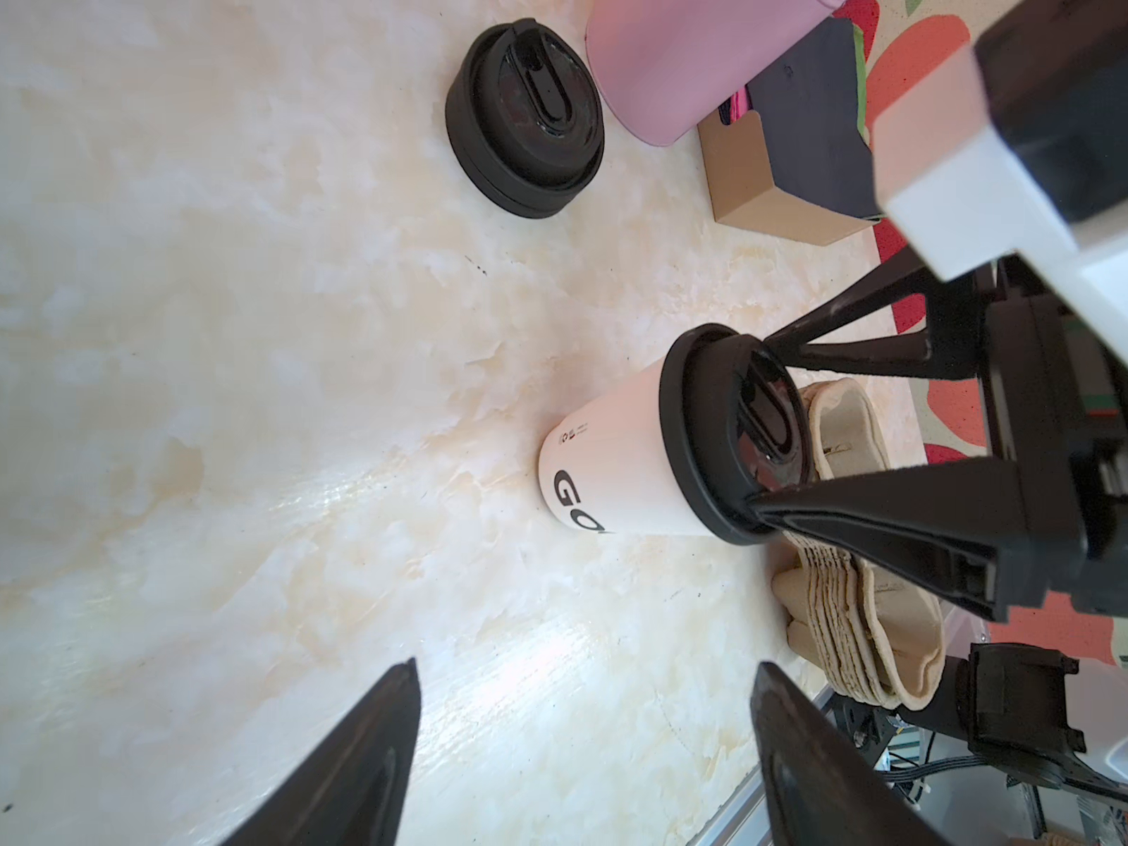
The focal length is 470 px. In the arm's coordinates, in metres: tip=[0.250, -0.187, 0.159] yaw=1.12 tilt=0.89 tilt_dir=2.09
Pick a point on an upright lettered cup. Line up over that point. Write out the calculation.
Upright lettered cup: at (606, 469)
Going straight down, the gripper lands at: (385, 602)
Error right in the picture: about 0.076 m
Error up in the picture: about 0.054 m
Picture right, in the arm's axes = (cos(yaw), sin(yaw)) = (cos(1.12), sin(1.12)) = (0.436, 0.900)
Picture up, in the arm's axes = (-sin(yaw), cos(yaw)) = (-0.900, 0.436)
Move = error right * picture right + error up * picture up = 0.076 * (0.436, 0.900) + 0.054 * (-0.900, 0.436) = (-0.015, 0.092) m
Goal = tip + move = (0.250, -0.187) + (-0.015, 0.092) = (0.235, -0.095) m
Distance to move = sqrt((-0.015)^2 + 0.092^2) = 0.093 m
Lined up before moving (within 0.02 m)? 0.093 >= 0.02, so no
